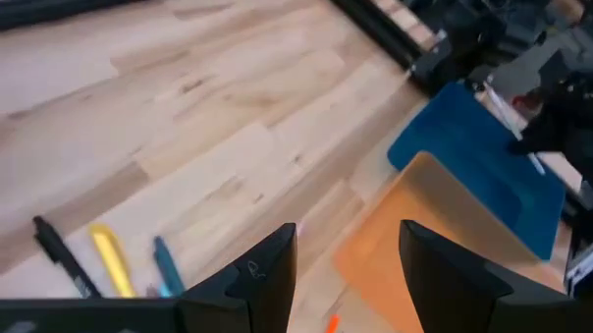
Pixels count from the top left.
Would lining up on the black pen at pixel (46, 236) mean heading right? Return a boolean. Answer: false
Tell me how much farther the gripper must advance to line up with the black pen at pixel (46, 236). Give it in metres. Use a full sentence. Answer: The along-axis distance from the fingertips to the black pen at pixel (46, 236) works out to 0.133 m.
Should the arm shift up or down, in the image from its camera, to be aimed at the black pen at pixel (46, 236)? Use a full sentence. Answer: In the camera picture, the vertical way to aim at the black pen at pixel (46, 236) is down.
